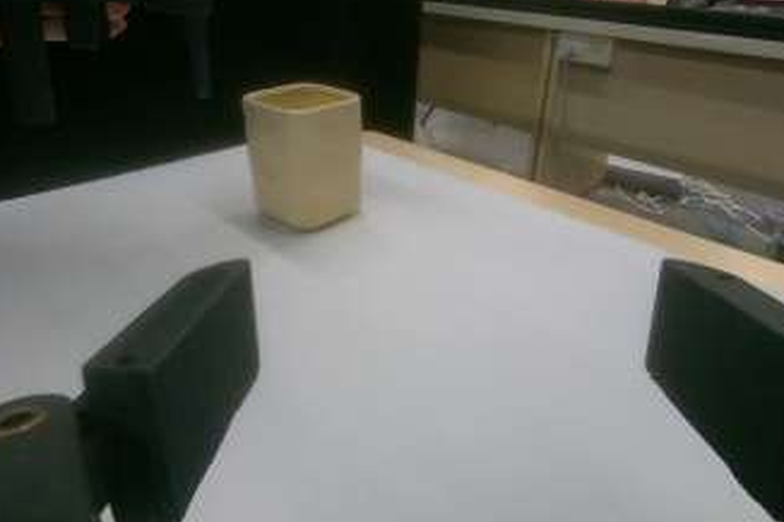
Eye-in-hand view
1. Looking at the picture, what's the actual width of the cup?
Approximately 0.096 m
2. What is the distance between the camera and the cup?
Approximately 0.421 m
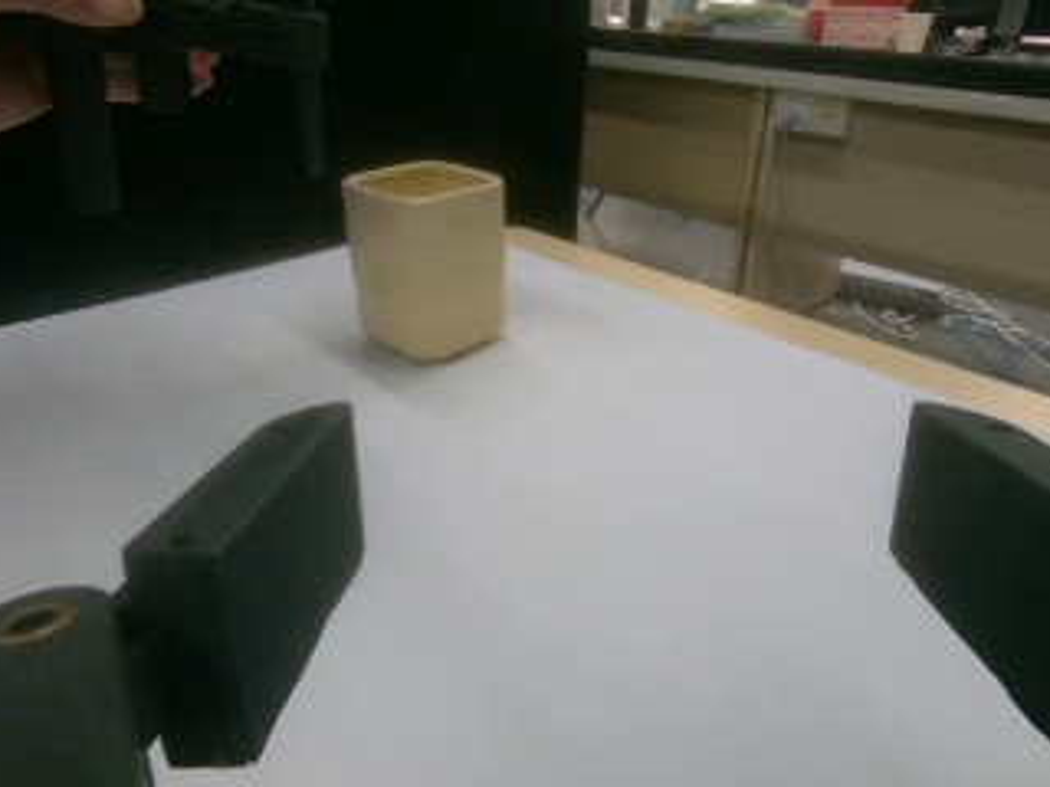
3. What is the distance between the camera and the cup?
Approximately 0.417 m
